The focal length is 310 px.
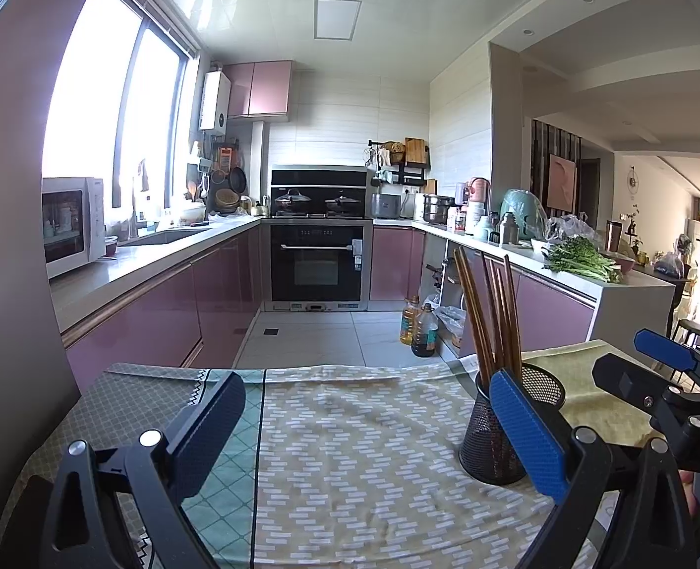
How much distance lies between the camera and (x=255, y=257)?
236.4cm

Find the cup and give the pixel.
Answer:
[489, 437]

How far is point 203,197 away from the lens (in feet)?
7.224

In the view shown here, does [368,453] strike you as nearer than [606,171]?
Yes

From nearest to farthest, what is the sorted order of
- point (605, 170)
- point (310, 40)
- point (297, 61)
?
1. point (310, 40)
2. point (297, 61)
3. point (605, 170)

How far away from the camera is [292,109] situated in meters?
2.640

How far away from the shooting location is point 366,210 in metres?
2.715

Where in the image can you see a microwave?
(72, 223)

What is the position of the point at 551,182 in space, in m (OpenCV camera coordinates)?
(2.489, -1.284, 3.057)

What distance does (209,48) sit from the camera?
5.894 ft

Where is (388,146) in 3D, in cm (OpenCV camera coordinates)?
(36.3, -135.3, 276.8)

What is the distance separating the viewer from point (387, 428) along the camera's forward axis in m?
0.319

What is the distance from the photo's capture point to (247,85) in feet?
7.426

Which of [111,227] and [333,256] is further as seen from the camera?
[333,256]

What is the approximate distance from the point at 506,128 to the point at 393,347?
5.645 ft

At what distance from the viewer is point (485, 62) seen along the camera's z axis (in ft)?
5.193

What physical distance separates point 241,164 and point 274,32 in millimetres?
1340

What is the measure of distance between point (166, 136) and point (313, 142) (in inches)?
55.75

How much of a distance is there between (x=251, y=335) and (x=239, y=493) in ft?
6.731

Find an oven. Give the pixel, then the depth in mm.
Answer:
(318, 263), 2524 mm
